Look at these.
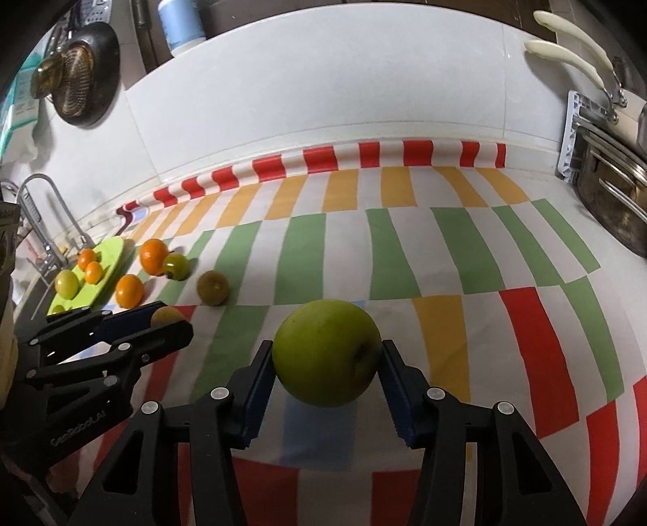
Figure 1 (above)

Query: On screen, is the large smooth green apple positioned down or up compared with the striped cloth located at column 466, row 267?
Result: down
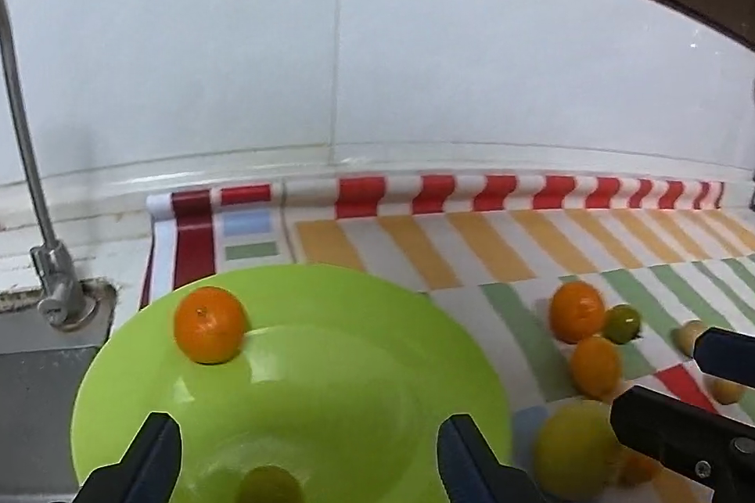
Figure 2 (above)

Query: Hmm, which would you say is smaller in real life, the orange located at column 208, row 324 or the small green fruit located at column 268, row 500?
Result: small green fruit
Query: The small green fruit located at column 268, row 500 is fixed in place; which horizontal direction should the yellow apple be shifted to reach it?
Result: left
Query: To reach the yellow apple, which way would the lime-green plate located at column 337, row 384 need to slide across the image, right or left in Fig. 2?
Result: right
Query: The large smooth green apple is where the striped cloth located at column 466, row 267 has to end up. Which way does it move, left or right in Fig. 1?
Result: left
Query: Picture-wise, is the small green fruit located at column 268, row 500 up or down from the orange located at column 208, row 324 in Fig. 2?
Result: down
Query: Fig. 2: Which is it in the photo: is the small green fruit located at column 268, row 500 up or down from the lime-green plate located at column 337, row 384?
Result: down
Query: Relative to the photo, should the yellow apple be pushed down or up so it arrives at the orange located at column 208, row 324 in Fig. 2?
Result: up
